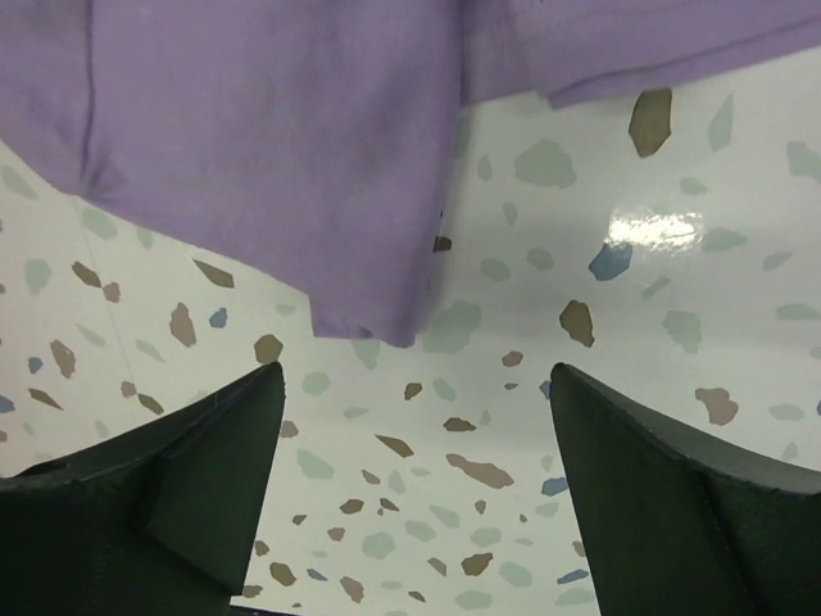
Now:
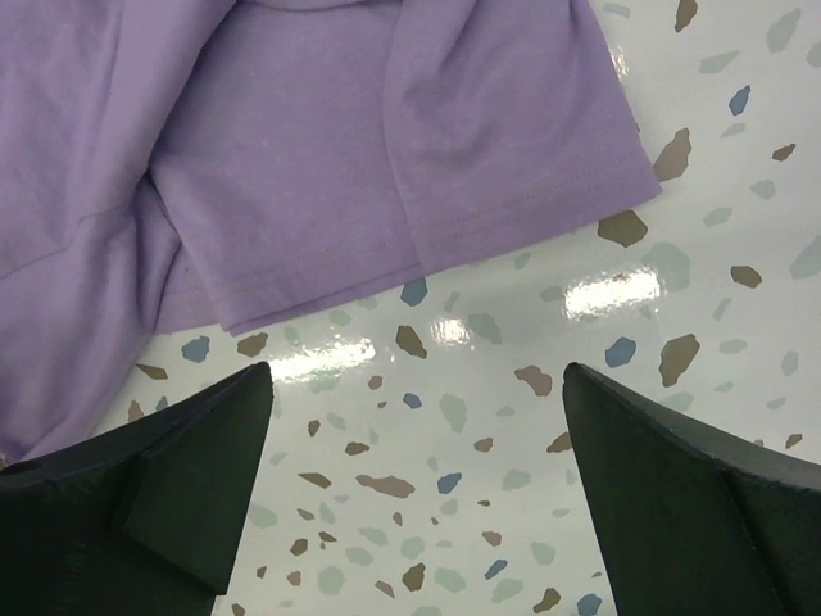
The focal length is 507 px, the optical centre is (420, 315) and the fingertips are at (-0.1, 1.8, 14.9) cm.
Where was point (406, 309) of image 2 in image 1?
[590, 282]
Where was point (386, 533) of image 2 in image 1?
[461, 517]
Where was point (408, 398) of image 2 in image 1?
[547, 387]
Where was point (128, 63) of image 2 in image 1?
out of view
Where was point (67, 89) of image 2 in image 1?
out of view
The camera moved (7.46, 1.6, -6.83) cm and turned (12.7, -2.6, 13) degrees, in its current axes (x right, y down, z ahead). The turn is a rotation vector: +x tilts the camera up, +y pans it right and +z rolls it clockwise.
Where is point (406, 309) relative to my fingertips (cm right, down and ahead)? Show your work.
Same point in image 1: (590, 282)
Lens distortion: small
Corrected for the turn = (590, 282) rotated by (-12.7, 2.6, -13) degrees = (617, 353)
Shift in x = 617 - 406 = 211 px
Pixels from centre = 617 - 420 = 197 px
Depth = (focal length · move right - pixels from centre · move ahead) / shift = (507 · 7.46 - 197 · (-6.83)) / 211 = (3782.22 - (-1345.51)) / 211 = 5127.73 / 211 = 24.3 cm
Right of the camera = (x - centre x) · depth / focal length = (406 - 420) · 24.3 / 507 = -0.7 cm
Down from the camera = (y - centre y) · depth / focal length = (309 - 315) · 24.3 / 507 = -0.3 cm
Offset = (right, down, depth) - fingertips = (-0.7, -0.3, 24.3) - (-0.1, 1.8, 14.9) = (-0.6, -2.1, 9.4) cm
Would closing now pinch that exact spot? no
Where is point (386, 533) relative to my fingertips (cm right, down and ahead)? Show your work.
Same point in image 1: (461, 517)
Lens distortion: small
Corrected for the turn = (461, 517) rotated by (-12.7, 2.6, -13) degrees = (555, 643)
Shift in x = 555 - 386 = 169 px
Pixels from centre = 555 - 420 = 135 px
Depth = (focal length · move right - pixels from centre · move ahead) / shift = (507 · 7.46 - 135 · (-6.83)) / 169 = (3782.22 - (-922.05)) / 169 = 4704.27 / 169 = 27.8 cm
Right of the camera = (x - centre x) · depth / focal length = (386 - 420) · 27.8 / 507 = -1.9 cm
Down from the camera = (y - centre y) · depth / focal length = (533 - 315) · 27.8 / 507 = 12.0 cm
Offset = (right, down, depth) - fingertips = (-1.9, 12.0, 27.8) - (-0.1, 1.8, 14.9) = (-1.8, 10.2, 12.9) cm
Would closing now pinch that exact spot? no
